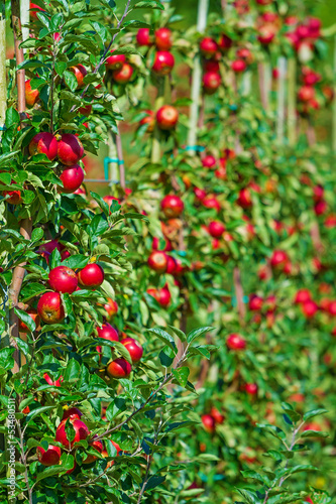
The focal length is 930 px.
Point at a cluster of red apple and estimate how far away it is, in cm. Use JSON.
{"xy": [69, 445], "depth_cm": 200.5}
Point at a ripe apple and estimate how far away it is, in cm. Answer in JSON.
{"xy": [78, 431], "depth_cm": 202.9}
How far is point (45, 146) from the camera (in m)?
2.044
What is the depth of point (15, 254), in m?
1.998
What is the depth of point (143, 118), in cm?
302.7
